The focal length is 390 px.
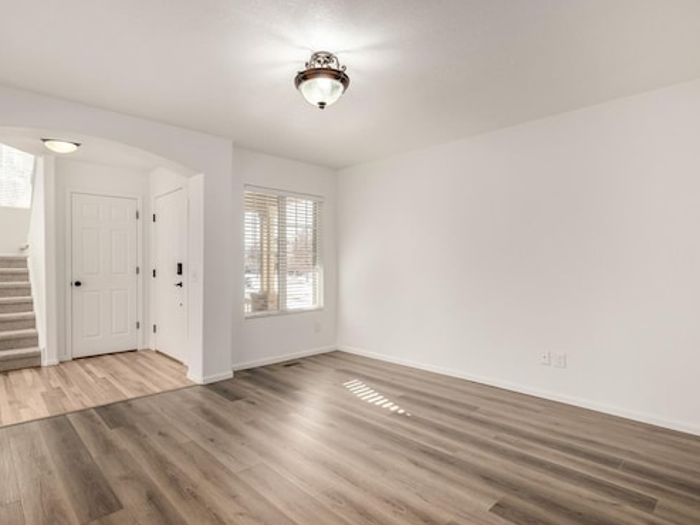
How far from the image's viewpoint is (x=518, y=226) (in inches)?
163

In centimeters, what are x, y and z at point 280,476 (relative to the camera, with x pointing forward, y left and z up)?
(236, 44, -132)

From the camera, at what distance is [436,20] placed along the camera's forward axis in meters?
2.30

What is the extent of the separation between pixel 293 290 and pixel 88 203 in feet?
9.82

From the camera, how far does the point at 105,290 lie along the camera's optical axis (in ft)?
16.6

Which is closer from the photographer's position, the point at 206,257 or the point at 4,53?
the point at 4,53

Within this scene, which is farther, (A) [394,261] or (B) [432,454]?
(A) [394,261]

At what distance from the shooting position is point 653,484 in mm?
2500

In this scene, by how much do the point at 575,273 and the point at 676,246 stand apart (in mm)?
711

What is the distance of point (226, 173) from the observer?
4.26 m

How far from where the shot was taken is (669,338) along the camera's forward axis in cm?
337

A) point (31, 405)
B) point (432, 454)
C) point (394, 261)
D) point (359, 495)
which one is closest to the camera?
point (359, 495)

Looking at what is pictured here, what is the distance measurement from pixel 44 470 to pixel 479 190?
445 centimetres

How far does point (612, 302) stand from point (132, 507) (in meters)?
3.90

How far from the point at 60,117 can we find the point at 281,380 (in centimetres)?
323

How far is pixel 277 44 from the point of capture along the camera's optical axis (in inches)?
96.5

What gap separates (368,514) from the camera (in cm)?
204

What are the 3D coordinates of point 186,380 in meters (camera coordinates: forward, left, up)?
(4.10, 1.80, -1.30)

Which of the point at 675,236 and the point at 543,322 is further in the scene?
the point at 543,322

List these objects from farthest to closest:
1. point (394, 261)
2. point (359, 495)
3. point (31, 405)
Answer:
point (394, 261) → point (31, 405) → point (359, 495)

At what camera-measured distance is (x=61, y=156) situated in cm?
460

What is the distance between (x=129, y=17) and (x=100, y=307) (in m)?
4.14

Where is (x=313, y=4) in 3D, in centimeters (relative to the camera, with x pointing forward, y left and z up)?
(210, 21, 138)
